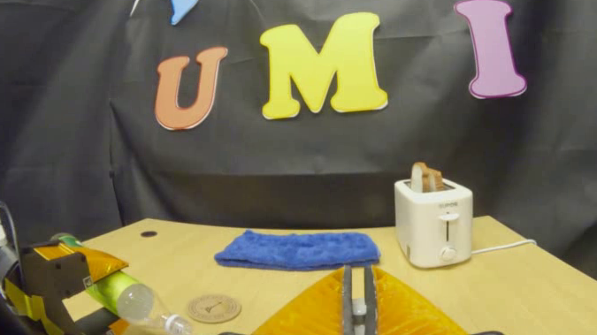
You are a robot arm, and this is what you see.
What's the z-distance of the surface at <463, 13> from the camera? [m] A rough figure will do. 0.51 metres.
Next: the surface at <294, 260> or the surface at <447, 231>, which is closer to the camera? The surface at <447, 231>.
How far from the camera would you say the surface at <142, 34> is? [m] A rough figure will do. 0.99 metres.
Between the surface at <145, 148> and the surface at <171, 285>, what's the distance? [m] A rough figure will do. 0.63 metres.
Can you tell how far the surface at <171, 285> is from the camera? [m] A rough figure will do. 0.48 metres.
